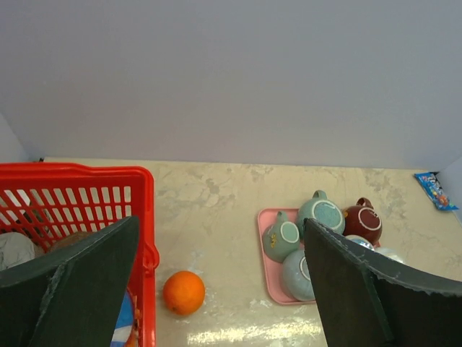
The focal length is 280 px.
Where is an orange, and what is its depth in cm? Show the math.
Position in the image: (185, 288)
Endpoints: (184, 271), (184, 314)
Apparent span = 314 - 271 = 43 px
Actual span ~ 7.2 cm
Depth = focal length * actual span / apparent span = 280 * 7.2 / 43 = 46.9 cm
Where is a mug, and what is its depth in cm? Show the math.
Position in the image: (281, 238)
Endpoints: (264, 251), (294, 225)
Apparent span = sqrt((294 - 264)**2 + (251 - 225)**2) = 40 px
Actual span ~ 8.8 cm
Depth = focal length * actual span / apparent span = 280 * 8.8 / 40 = 61.6 cm
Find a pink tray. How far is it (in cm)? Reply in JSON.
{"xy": [267, 217], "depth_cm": 68.2}
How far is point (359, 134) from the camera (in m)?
0.73
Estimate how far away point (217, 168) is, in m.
0.74
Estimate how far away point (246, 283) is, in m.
0.58
